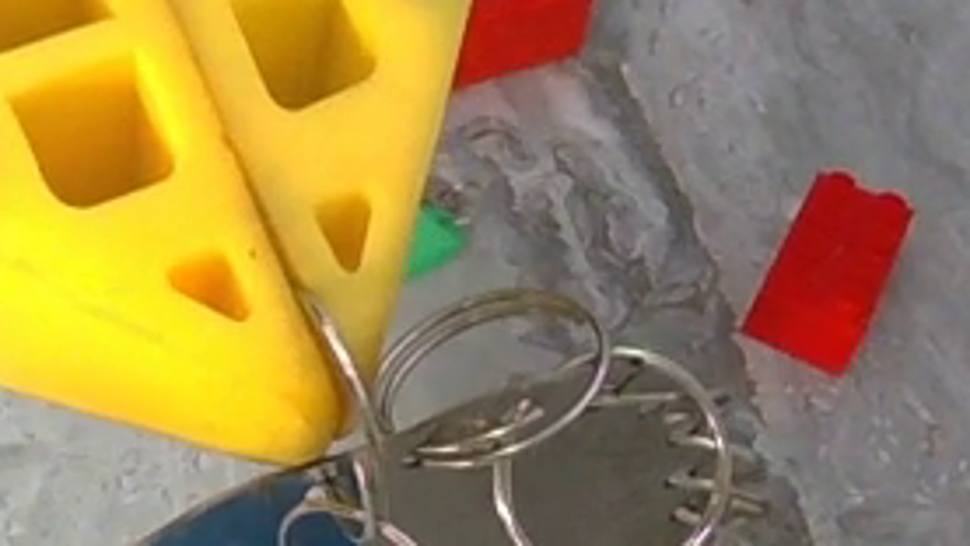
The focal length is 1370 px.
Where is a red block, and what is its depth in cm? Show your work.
Position in the image: (814, 306)
Opposite edges: (783, 247), (881, 293)
Size in the image = √((881 − 783)² + (293 − 247)²) = 108 px
Physical size ≈ 3.0 cm
Distance = focal length × physical size ÷ size in the image = 1370 × 3.0 ÷ 108 = 38.1 cm
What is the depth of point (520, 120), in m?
0.465
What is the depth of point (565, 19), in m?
0.475
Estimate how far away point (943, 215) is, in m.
0.451
